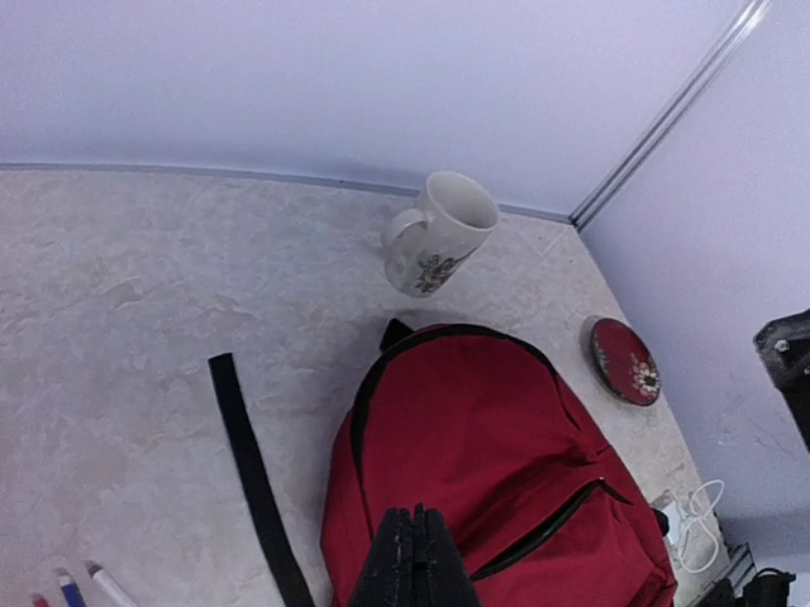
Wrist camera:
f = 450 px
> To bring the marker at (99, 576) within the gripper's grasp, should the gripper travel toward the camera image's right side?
no
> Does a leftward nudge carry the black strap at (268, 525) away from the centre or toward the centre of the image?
away from the centre
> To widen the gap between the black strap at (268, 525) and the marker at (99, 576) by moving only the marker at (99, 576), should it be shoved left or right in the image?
left
